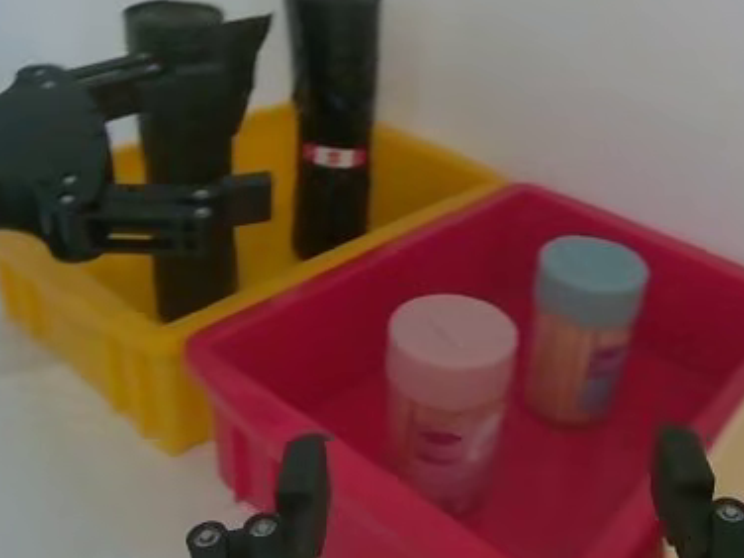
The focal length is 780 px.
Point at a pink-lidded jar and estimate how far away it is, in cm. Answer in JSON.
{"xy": [450, 343], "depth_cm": 29.2}
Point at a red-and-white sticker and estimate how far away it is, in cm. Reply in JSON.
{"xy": [323, 155], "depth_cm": 43.7}
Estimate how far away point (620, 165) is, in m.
0.431
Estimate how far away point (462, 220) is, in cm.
40.6
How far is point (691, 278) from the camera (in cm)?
40.1
